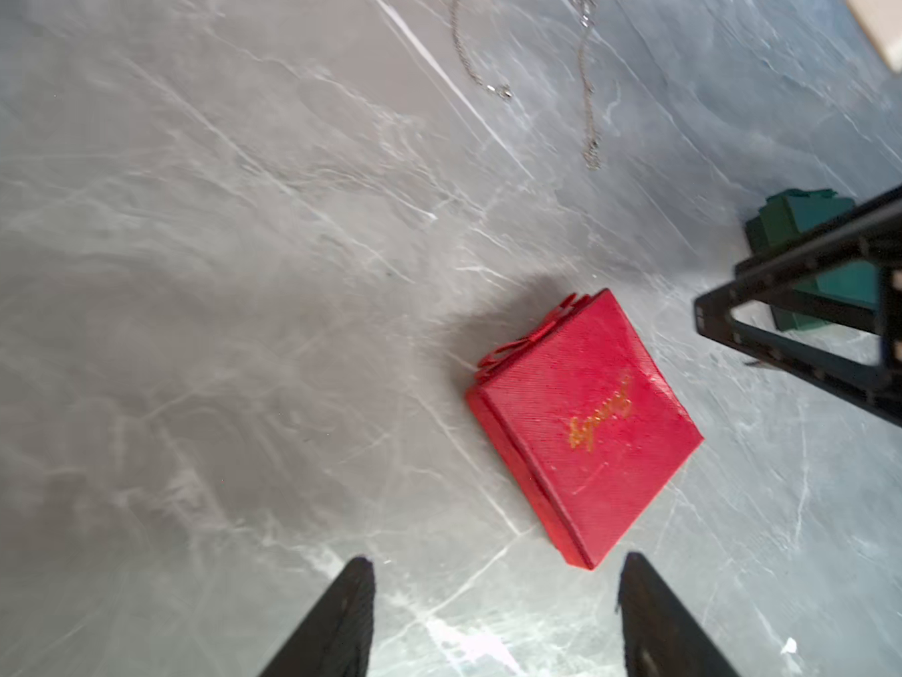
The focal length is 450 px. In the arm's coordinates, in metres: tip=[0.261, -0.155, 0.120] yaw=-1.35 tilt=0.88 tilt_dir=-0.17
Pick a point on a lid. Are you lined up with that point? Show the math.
Lid: pixel (588, 424)
Going straight down, the gripper lands at: (392, 530)
Error right in the image ≈ 0.075 m
Error up in the image ≈ 0.041 m
Image right, in the arm's axes = (cos(yaw), sin(yaw)) = (cos(-1.35), sin(-1.35)) = (0.219, -0.976)
Image up, in the arm's axes = (-sin(yaw), cos(yaw)) = (0.976, 0.219)
Move = error right × image right + error up × image up = 0.075 × (0.219, -0.976) + 0.041 × (0.976, 0.219) = (0.056, -0.064) m
Target = tip + move = (0.261, -0.155) + (0.056, -0.064) = (0.317, -0.219) m
Length of the move = √(0.056² + (-0.064)²) = 0.085 m
Lined up (within 0.02 m)? 0.085 ≥ 0.02, so no
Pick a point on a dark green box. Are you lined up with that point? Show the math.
Dark green box: pixel (789, 214)
Going straight down, the gripper lands at: (392, 530)
Error right in the image ≈ 0.247 m
Error up in the image ≈ 0.180 m
Image right, in the arm's axes = (cos(yaw), sin(yaw)) = (cos(-1.35), sin(-1.35)) = (0.219, -0.976)
Image up, in the arm's axes = (-sin(yaw), cos(yaw)) = (0.976, 0.219)
Move = error right × image right + error up × image up = 0.247 × (0.219, -0.976) + 0.180 × (0.976, 0.219) = (0.230, -0.202) m
Target = tip + move = (0.261, -0.155) + (0.230, -0.202) = (0.491, -0.357) m
Length of the move = √(0.230² + (-0.202)²) = 0.306 m
Lined up (within 0.02 m)? 0.306 ≥ 0.02, so no
